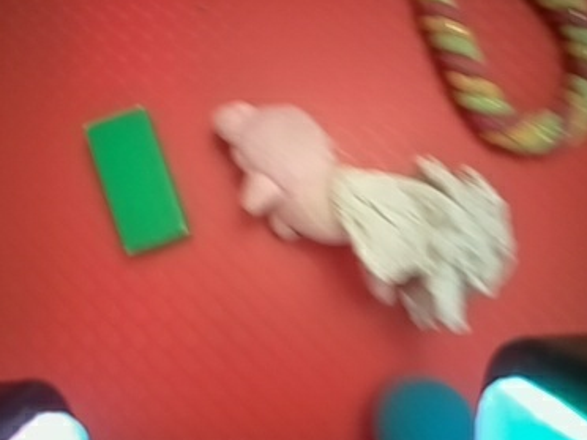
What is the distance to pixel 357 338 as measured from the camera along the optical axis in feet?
0.792

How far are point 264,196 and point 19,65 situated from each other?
0.455 ft

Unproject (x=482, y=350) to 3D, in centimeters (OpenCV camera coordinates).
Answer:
(8.8, 6.1, 24.3)

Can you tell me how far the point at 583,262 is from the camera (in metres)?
0.252

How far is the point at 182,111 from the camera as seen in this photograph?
9.82 inches

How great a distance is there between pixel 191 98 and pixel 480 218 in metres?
0.145

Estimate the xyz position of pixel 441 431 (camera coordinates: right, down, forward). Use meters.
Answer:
(0.060, 0.087, 0.212)

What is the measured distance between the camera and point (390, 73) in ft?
0.844

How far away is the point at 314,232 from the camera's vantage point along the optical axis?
23.2cm

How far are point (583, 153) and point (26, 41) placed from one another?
284 millimetres

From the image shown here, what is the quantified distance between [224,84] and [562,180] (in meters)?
0.174

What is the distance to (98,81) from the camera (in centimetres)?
24.9

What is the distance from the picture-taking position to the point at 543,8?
0.265m

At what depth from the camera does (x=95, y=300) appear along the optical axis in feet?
0.779

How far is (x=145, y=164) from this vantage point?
240mm

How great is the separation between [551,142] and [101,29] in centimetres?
22.9

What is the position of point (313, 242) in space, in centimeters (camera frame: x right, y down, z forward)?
(0.9, 1.0, 24.5)

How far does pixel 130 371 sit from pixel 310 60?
0.170m
